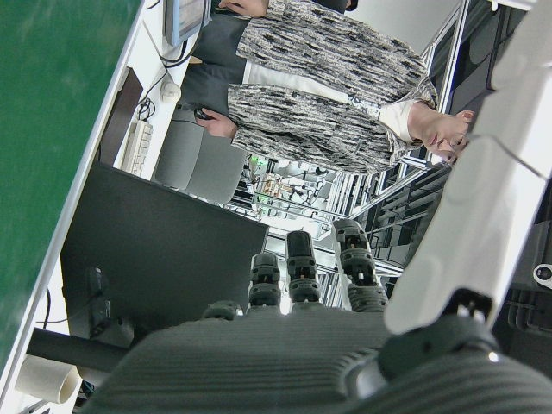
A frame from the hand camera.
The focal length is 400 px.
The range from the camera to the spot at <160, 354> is 4 inches.
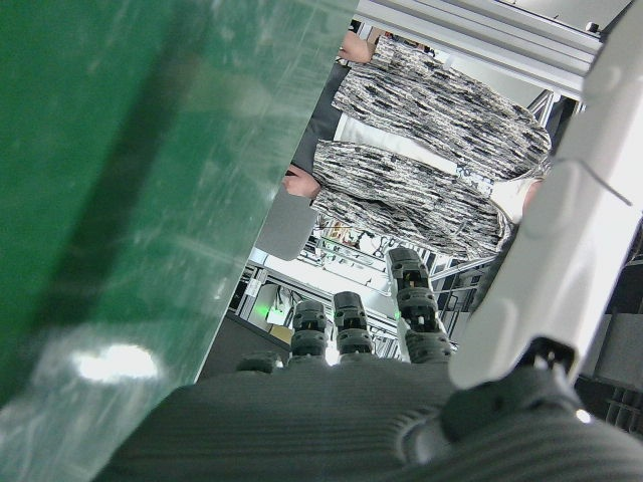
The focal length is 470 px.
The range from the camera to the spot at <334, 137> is 51 inches.
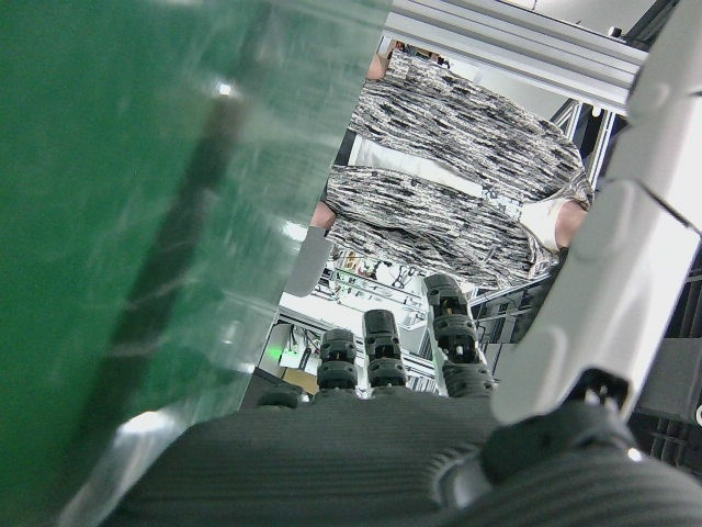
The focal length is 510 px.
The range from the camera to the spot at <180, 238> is 4 inches.
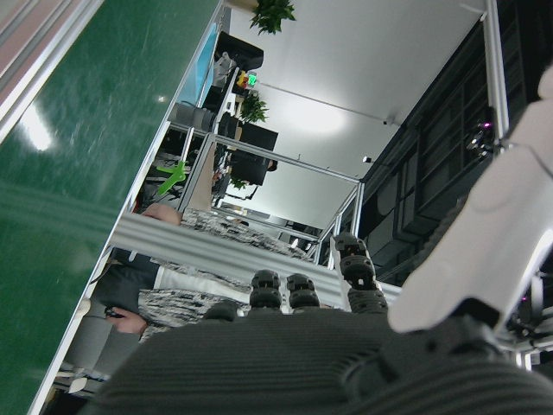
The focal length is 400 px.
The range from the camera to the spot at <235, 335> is 4 inches.
